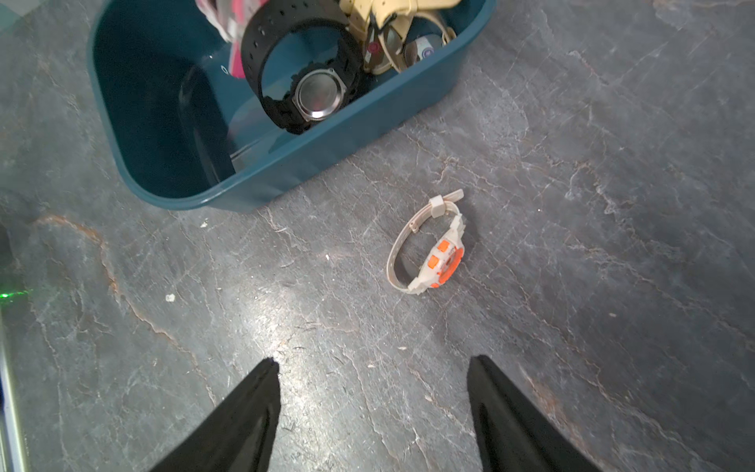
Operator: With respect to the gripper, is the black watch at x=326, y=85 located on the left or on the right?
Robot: Going by the photo, left.
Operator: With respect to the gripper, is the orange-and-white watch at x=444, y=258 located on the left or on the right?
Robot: Going by the photo, right.
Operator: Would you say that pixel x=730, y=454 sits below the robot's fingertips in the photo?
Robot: Yes.
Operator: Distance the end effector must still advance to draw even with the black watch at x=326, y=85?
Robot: Estimated 0.159 m.
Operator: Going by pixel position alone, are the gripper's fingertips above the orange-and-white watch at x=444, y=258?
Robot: No.
